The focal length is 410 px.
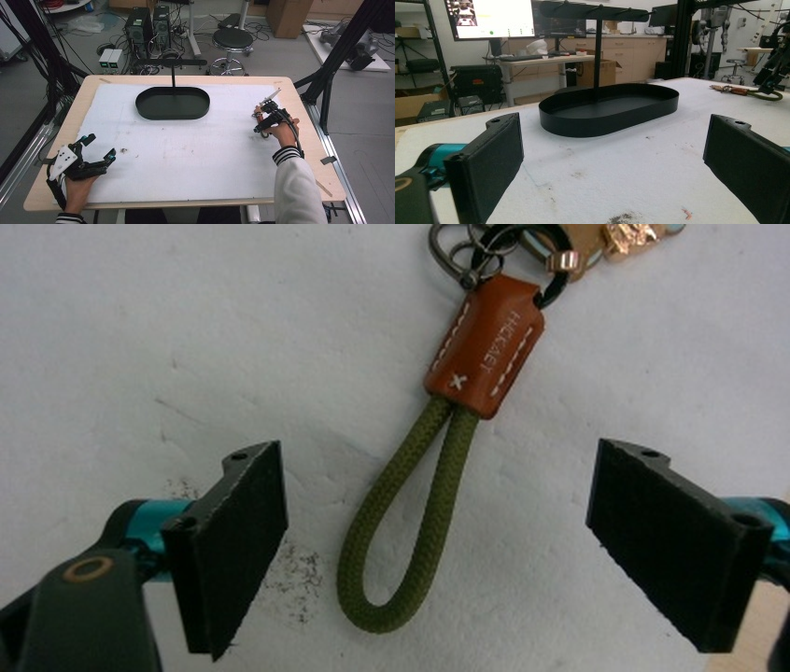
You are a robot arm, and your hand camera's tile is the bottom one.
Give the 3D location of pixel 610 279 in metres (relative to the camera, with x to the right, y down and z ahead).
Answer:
(0.067, -0.052, 0.124)

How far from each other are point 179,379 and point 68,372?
0.030m

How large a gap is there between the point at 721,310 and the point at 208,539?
0.159m

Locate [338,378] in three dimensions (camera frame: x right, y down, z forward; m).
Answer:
(-0.017, -0.020, 0.118)

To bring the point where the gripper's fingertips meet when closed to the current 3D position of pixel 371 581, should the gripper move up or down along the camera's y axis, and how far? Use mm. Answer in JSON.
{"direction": "down", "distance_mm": 33}

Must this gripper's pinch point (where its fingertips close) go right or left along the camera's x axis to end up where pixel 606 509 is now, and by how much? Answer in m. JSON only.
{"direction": "right", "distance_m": 0.039}

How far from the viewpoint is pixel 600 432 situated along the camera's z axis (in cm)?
12.5

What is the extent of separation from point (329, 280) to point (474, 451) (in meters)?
0.066

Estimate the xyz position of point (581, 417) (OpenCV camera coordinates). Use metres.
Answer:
(0.058, -0.009, 0.124)

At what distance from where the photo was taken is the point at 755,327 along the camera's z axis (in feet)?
0.421

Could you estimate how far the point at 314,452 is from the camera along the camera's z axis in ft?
0.388

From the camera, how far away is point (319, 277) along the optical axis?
118 mm

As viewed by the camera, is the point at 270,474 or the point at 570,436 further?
the point at 570,436

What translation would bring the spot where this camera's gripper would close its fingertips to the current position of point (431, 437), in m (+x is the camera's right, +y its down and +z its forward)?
(0.001, -0.009, 0.001)

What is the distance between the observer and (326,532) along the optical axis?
11.9 cm

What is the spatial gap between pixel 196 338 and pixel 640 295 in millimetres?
134

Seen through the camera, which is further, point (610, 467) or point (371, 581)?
point (371, 581)

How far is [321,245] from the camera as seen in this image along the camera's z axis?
11.7cm

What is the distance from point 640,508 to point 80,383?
5.65 inches

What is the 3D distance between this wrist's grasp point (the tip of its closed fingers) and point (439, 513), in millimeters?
13

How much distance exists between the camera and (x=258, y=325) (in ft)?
0.382

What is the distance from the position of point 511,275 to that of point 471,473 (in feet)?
0.199

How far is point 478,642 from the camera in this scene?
0.403 ft

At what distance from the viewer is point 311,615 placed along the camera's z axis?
11.9 cm

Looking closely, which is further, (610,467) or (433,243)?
(433,243)
